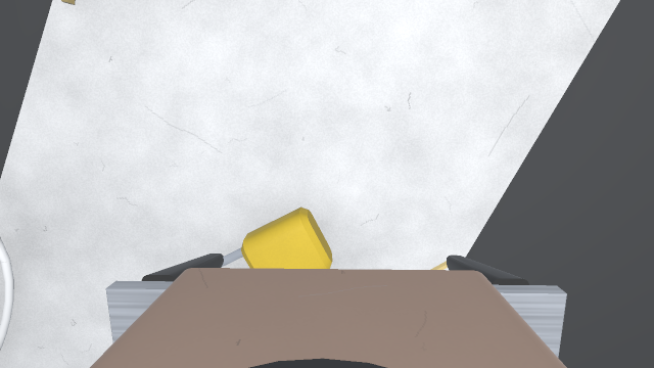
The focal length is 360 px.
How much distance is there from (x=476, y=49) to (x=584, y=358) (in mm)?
179

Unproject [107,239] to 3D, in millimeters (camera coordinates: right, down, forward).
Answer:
(-112, 29, 184)

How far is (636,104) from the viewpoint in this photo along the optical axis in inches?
6.70

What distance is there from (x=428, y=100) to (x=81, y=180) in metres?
0.174

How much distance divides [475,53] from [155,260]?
0.187 m

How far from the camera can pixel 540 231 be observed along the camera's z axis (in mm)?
184

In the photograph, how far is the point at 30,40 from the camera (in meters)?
0.164

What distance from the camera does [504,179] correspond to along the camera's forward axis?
0.177 meters

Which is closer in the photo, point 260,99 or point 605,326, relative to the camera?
point 260,99

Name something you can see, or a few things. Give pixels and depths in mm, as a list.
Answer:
- plug (285,244): 162 mm

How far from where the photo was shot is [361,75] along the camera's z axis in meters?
0.167

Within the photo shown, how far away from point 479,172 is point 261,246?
0.111m

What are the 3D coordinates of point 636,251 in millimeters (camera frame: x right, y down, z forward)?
(161, 35, 186)

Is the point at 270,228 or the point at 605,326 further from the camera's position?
the point at 605,326

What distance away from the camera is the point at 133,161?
17.5 cm

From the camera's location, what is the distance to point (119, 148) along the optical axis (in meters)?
0.174

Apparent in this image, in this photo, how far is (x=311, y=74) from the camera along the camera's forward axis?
0.546 feet
